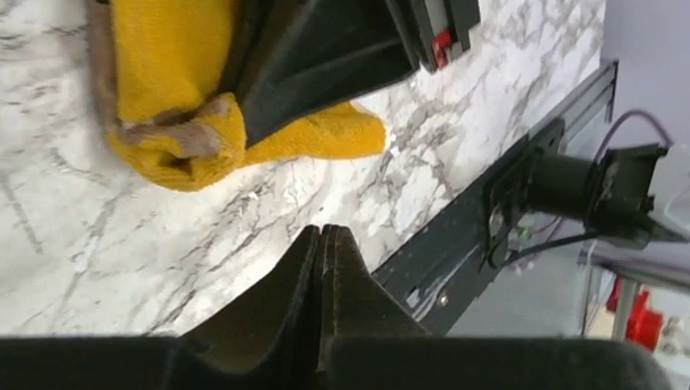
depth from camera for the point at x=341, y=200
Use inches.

12.9 in

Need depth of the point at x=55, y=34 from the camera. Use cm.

17.7 cm

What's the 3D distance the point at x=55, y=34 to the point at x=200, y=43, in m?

0.046 m

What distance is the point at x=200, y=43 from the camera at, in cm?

19.9 cm

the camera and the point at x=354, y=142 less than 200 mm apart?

No

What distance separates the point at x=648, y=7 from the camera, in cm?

69.8 cm

